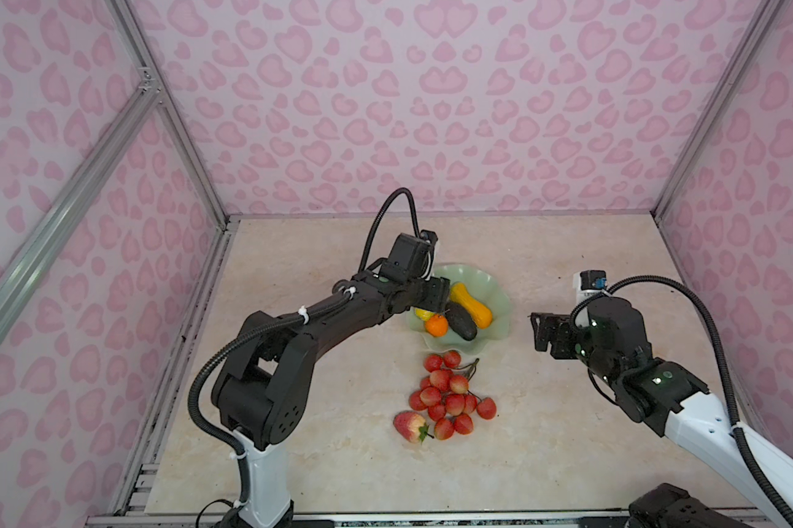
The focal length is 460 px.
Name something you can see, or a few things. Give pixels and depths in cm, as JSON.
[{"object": "red fake strawberry", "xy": [413, 426], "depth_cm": 83.4}, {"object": "diagonal aluminium frame bar", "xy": [83, 177], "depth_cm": 74.7}, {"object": "red fake grape bunch", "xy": [444, 394], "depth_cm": 86.7}]
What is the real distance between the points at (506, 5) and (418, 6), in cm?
16.8
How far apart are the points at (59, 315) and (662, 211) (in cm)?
135.1
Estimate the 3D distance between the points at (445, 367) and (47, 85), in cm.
82.1
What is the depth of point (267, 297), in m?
1.090
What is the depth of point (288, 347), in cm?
50.8
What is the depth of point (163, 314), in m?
1.018
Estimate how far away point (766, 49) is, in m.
0.891
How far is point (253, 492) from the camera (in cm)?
58.9
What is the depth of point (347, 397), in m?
0.920
